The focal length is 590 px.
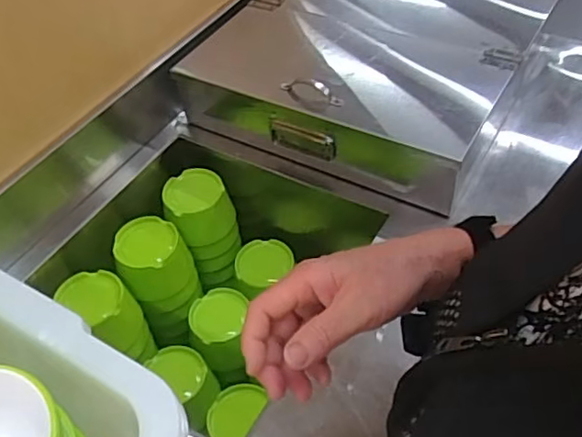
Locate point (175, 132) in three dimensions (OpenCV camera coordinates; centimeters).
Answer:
(-17.5, -13.1, 90.4)

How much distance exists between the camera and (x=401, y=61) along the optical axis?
5.126 ft

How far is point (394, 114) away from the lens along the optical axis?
1801 millimetres

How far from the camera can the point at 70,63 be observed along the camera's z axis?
0.885 m

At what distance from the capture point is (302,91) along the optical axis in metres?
0.773

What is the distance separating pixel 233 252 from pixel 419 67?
89.6 cm

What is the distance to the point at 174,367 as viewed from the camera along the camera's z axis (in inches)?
31.80

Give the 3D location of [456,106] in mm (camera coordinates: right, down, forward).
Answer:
(477, -324, 1709)

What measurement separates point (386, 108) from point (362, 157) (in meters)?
0.852

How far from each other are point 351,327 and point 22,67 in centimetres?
64.6

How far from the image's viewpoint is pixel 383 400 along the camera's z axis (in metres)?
0.602

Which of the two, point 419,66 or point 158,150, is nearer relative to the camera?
point 158,150

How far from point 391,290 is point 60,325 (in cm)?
21.6

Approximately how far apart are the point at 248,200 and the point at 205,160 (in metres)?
0.097

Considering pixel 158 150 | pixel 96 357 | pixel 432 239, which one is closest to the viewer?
pixel 96 357

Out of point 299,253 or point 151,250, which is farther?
point 299,253

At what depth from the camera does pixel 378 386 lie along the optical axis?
2.003 feet

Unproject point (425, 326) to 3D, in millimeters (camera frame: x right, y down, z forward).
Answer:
(98, 78, 431)

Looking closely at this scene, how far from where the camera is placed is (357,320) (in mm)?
377

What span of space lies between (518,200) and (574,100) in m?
0.238

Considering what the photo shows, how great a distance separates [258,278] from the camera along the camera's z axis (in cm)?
89.0

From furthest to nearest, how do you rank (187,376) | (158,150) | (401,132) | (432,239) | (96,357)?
(401,132), (158,150), (187,376), (432,239), (96,357)

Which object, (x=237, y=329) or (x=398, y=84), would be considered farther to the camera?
(x=398, y=84)
